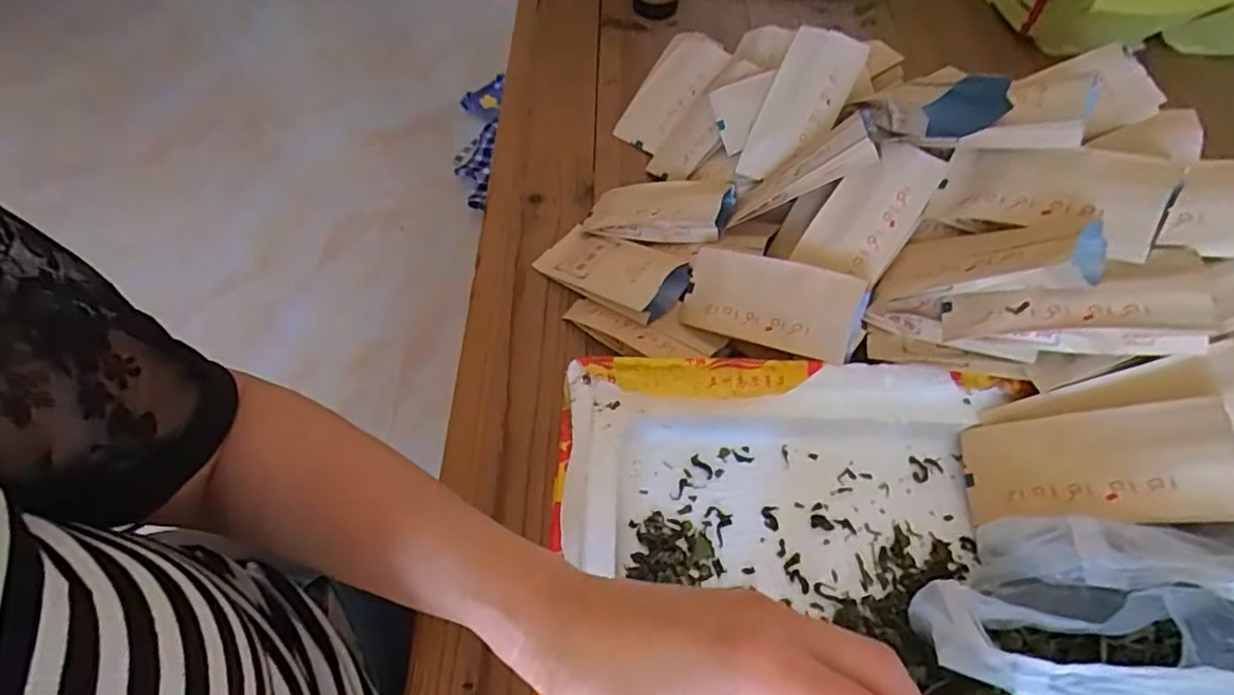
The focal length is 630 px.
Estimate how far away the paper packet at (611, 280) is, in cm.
44.6
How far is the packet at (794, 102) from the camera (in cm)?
44.3
